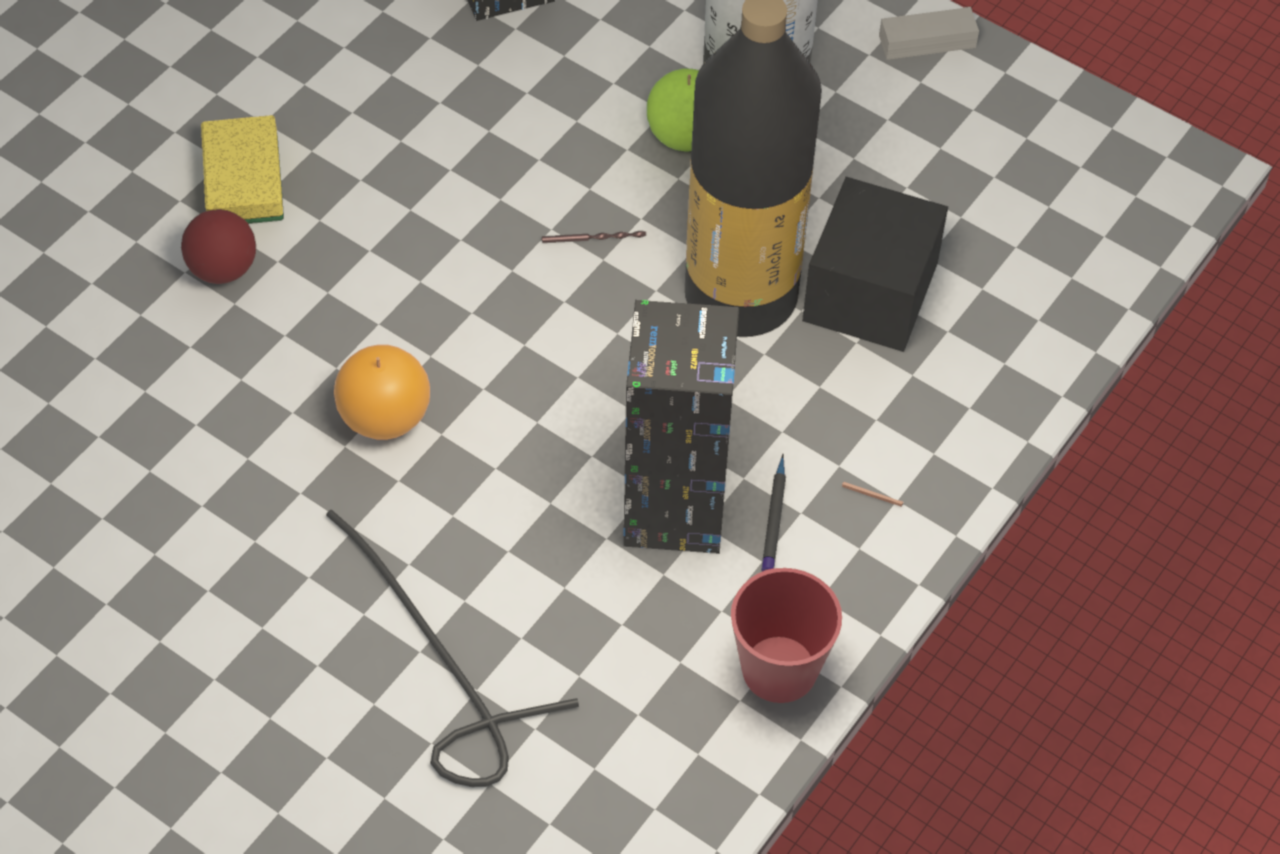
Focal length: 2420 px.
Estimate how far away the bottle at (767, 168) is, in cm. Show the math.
Real size ≈ 8.6 cm
Opposite edges: (690, 165), (812, 171)
Size in the image = √((812 − 690)² + (171 − 165)²) = 122 px
Depth = focal length × real size ÷ size in the image = 2420 × 8.6 ÷ 122 = 170.6 cm
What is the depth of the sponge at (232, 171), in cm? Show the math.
Real size ≈ 5.8 cm
Opposite edges: (204, 173), (279, 168)
Size in the image = √((279 − 204)² + (173 − 168)²) = 75 px
Depth = focal length × real size ÷ size in the image = 2420 × 5.8 ÷ 75 = 187.1 cm
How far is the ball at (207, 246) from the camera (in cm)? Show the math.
Real size ≈ 5.6 cm
Opposite edges: (181, 246), (256, 246)
Size in the image = 256 − 181 = 75 px
Depth = focal length × real size ÷ size in the image = 2420 × 5.6 ÷ 75 = 180.7 cm
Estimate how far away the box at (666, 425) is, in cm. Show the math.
Real size ≈ 6.9 cm
Opposite edges: (625, 422), (729, 430)
Size in the image = √((729 − 625)² + (430 − 422)²) = 104 px
Depth = focal length × real size ÷ size in the image = 2420 × 6.9 ÷ 104 = 160.6 cm
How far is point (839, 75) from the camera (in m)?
1.99
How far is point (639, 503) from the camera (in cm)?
168.5
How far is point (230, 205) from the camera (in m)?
1.87
